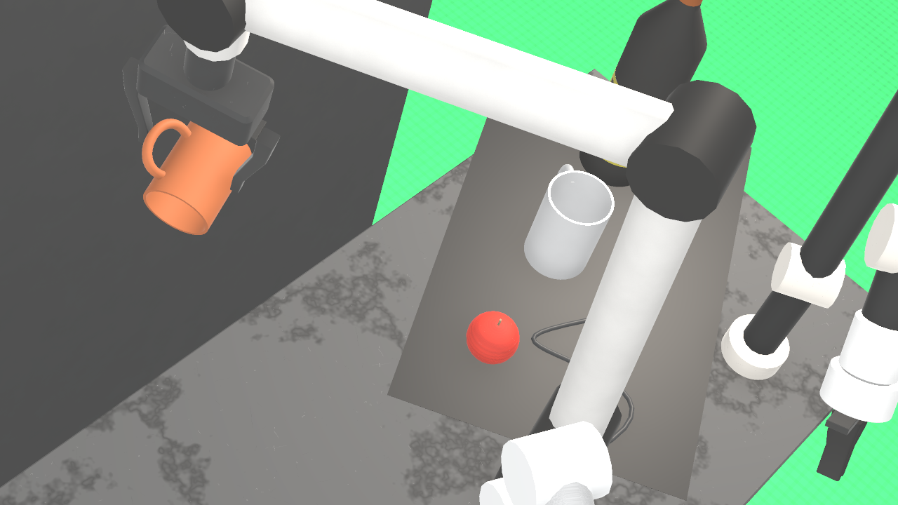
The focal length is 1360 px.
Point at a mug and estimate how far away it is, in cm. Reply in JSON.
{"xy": [191, 176], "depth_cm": 133.1}
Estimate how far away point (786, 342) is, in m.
1.619
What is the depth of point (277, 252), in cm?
226.7
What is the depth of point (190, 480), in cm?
140.1
